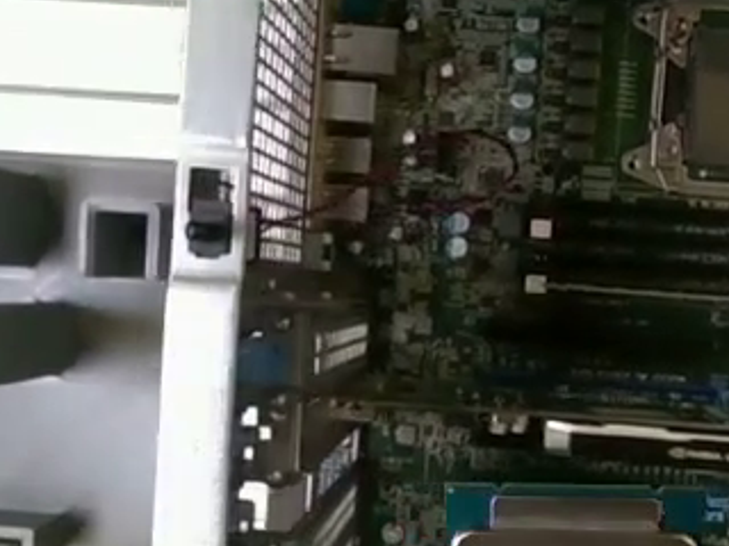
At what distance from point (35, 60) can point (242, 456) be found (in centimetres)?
23.1

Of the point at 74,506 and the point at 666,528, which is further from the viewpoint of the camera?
the point at 74,506

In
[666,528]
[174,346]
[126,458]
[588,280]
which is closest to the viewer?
[666,528]

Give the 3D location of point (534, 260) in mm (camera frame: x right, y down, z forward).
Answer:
(63, -5, 331)

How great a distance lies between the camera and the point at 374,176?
0.347 m

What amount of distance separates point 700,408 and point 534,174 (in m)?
0.111

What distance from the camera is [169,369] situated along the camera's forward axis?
208 millimetres

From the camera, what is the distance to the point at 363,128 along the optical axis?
33.3 cm

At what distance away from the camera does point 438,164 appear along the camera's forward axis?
34.7cm

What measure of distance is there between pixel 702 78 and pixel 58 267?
0.269m

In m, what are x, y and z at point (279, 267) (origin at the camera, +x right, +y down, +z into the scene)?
(-0.025, -0.001, 0.287)

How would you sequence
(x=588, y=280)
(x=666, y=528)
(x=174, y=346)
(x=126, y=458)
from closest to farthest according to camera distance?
(x=666, y=528) < (x=174, y=346) < (x=588, y=280) < (x=126, y=458)

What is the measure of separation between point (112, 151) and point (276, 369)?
0.188 m

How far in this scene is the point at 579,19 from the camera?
337 mm

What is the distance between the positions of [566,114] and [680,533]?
0.220 m

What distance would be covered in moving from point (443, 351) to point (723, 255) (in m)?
0.114

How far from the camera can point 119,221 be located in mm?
360

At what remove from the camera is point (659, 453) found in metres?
0.267

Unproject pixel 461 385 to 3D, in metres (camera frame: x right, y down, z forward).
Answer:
(0.038, 0.044, 0.348)

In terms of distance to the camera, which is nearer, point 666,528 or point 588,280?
point 666,528

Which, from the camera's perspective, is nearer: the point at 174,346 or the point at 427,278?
the point at 174,346

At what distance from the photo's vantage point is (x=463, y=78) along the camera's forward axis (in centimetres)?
34.8

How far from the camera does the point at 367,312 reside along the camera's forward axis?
0.343m
